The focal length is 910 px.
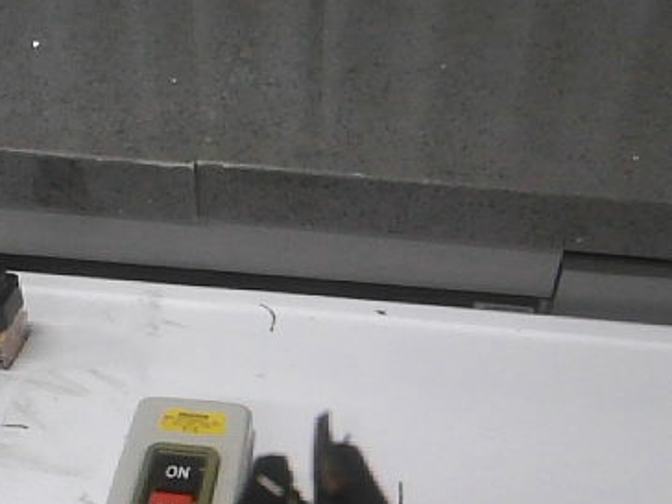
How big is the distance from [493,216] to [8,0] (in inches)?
16.86

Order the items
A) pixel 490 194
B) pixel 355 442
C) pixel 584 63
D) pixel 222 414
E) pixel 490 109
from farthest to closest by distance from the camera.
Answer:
pixel 584 63, pixel 490 109, pixel 490 194, pixel 355 442, pixel 222 414

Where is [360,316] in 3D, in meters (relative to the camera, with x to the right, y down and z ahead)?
(0.015, 0.040, 0.566)

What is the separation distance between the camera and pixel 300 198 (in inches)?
20.91

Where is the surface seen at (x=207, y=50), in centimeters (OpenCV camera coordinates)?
(-9.2, -14.4, 65.3)

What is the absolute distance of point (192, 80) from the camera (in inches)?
24.09

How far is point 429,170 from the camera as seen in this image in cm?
53.2

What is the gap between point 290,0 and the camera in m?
0.746

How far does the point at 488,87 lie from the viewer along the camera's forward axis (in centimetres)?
63.0

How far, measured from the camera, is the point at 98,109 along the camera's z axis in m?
0.569

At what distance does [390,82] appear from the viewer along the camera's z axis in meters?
0.629

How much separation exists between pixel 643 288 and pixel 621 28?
0.256m

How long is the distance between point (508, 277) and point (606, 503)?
0.522ft

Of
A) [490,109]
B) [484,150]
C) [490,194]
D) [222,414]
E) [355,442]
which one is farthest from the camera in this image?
[490,109]

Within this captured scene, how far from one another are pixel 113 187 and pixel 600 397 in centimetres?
30.6

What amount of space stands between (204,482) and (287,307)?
0.196 meters

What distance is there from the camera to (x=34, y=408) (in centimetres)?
48.4

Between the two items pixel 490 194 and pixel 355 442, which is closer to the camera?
pixel 355 442

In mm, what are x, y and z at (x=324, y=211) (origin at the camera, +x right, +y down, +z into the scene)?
(-7, -24, 535)

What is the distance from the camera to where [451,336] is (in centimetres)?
55.7

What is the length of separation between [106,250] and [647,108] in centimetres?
36.6

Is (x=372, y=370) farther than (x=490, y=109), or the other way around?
(x=490, y=109)

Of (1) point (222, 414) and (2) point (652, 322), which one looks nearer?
(1) point (222, 414)
